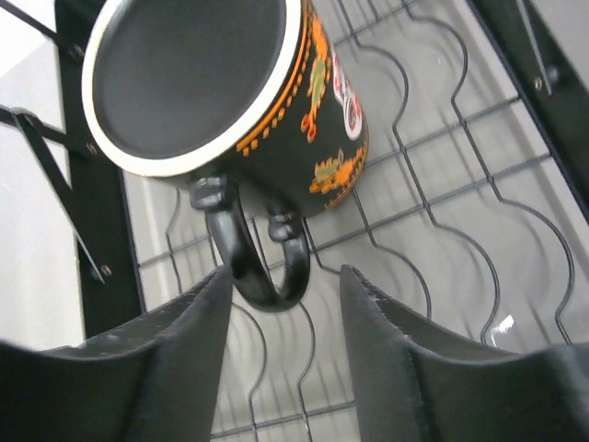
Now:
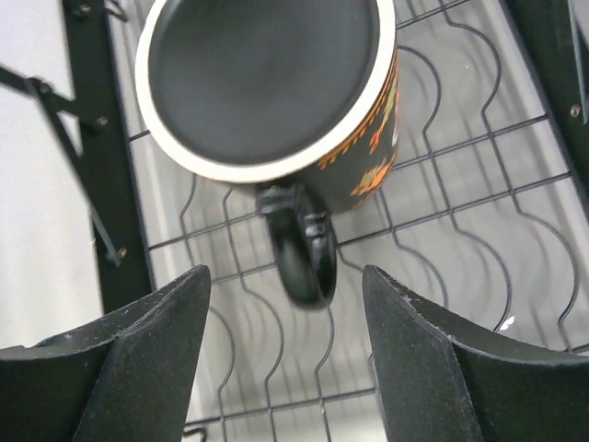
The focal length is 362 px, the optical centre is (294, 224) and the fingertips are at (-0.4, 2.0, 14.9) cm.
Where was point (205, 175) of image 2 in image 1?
[138, 173]
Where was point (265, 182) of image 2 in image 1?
[193, 174]
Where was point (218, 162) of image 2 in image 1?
[149, 159]
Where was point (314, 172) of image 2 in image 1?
[244, 161]
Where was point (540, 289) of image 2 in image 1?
[538, 283]
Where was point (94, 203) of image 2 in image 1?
[78, 223]
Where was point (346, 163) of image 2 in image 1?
[279, 151]
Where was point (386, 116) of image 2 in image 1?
[317, 100]
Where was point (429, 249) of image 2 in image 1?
[410, 248]
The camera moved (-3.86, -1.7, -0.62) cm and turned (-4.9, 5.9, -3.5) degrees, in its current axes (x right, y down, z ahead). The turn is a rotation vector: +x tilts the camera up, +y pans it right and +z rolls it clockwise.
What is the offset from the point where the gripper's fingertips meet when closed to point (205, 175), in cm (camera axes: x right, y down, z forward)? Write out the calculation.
Same point in image 1: (138, 173)
Lens distortion: small
With the camera's turn undone = (138, 173) rotated by (4.9, -5.9, 3.5) degrees = (93, 126)
Shift in x = 93 − 205 = -112 px
Pixels from centre = 93 − 294 = -201 px
Depth = (focal length × move right − pixels from centre × move ahead) / shift = (362 × (-3.86) − (-201) × (-0.62)) / (-112) = (-1397.32 − 124.62) / (-112) = -1521.94 / (-112) = 13.6 cm
Right of the camera = (x − centre x) × depth / focal length = (205 − 294) × 13.6 / 362 = -3.3 cm
Down from the camera = (y − centre y) × depth / focal length = (175 − 224) × 13.6 / 362 = -1.8 cm
Offset = (right, down, depth) − fingertips = (-3.3, -1.8, 13.6) − (-0.4, 2.0, 14.9) = (-2.9, -3.8, -1.3) cm
Would closing now pinch that exact spot? no
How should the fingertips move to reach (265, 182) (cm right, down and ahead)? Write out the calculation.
Same point in image 1: (193, 174)
Lens distortion: small
With the camera's turn undone = (193, 174) rotated by (4.9, -5.9, 3.5) degrees = (154, 132)
Shift in x = 154 − 265 = -111 px
Pixels from centre = 154 − 294 = -140 px
Depth = (focal length × move right − pixels from centre × move ahead) / shift = (362 × (-3.86) − (-140) × (-0.62)) / (-111) = (-1397.32 − 86.8) / (-111) = -1484.12 / (-111) = 13.4 cm
Right of the camera = (x − centre x) × depth / focal length = (265 − 294) × 13.4 / 362 = -1.1 cm
Down from the camera = (y − centre y) × depth / focal length = (182 − 224) × 13.4 / 362 = -1.6 cm
Offset = (right, down, depth) − fingertips = (-1.1, -1.6, 13.4) − (-0.4, 2.0, 14.9) = (-0.7, -3.6, -1.5) cm
Would closing now pinch that exact spot? no
